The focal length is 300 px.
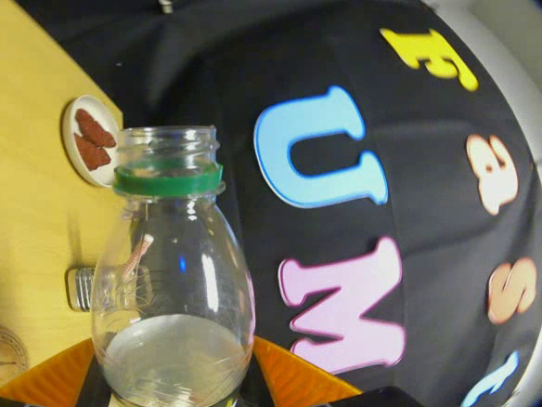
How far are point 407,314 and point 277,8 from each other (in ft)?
3.496

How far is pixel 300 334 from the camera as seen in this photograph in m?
0.600

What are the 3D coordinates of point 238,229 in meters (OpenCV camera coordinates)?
(-0.068, 0.065, 0.652)

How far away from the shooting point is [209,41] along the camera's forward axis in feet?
2.635

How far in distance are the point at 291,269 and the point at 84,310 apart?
41.9 cm

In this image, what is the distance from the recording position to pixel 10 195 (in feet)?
0.909

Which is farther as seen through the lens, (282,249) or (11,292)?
(282,249)

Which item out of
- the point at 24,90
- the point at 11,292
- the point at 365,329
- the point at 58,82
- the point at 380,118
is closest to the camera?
the point at 11,292

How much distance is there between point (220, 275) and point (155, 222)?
0.028m

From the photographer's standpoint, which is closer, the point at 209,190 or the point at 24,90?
the point at 209,190

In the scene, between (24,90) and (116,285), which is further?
(24,90)

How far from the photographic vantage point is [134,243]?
84mm

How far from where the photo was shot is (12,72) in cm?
31.7

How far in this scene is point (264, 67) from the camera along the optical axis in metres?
0.772

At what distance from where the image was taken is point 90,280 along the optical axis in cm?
35.2

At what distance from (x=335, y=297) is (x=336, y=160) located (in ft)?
1.141

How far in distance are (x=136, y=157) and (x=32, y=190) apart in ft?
1.240

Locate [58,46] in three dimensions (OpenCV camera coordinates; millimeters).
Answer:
(-467, -451, 504)

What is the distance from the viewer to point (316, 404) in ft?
0.261

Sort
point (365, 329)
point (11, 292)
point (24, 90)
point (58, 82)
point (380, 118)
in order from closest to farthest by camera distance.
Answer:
point (11, 292)
point (24, 90)
point (58, 82)
point (365, 329)
point (380, 118)

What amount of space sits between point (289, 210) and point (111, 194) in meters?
0.391

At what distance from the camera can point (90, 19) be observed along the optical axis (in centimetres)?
67.1

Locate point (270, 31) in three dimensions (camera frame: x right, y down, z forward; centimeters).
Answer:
(4.5, -61.1, 81.6)
